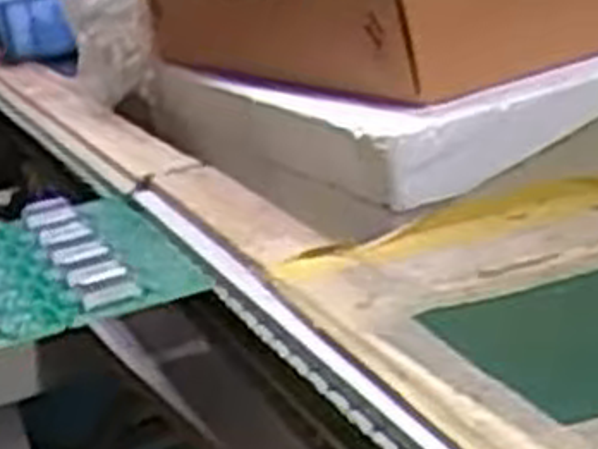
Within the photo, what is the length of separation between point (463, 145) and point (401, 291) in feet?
0.335

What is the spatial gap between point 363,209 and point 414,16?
0.314 ft

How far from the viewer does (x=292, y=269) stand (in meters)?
0.541

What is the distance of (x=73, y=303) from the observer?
0.583m

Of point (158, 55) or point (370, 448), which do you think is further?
point (158, 55)

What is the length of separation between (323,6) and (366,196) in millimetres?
111

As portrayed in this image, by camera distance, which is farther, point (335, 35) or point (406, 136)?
point (335, 35)

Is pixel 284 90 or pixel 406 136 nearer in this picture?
pixel 406 136

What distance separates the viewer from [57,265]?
0.647m

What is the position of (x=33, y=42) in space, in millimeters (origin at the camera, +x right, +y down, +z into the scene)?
(-277, -191, 1410)

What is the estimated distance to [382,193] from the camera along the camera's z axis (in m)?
0.593

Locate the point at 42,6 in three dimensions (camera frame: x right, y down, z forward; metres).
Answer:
(-0.256, -0.218, 1.344)

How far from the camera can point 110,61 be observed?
3.340 ft

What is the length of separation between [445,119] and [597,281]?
0.132 meters

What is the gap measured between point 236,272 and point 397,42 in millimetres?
159

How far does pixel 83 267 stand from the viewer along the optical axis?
621mm

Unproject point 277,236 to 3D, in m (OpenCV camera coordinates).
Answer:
(-0.009, 0.005, 0.580)

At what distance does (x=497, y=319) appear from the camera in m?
0.450

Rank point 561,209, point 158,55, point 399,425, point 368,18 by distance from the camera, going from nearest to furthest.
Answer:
point 399,425, point 561,209, point 368,18, point 158,55

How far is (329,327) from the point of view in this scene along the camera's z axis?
46.6 cm

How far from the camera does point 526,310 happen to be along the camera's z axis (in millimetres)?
451

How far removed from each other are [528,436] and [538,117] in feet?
0.800

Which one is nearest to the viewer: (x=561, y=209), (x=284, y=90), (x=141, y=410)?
(x=561, y=209)
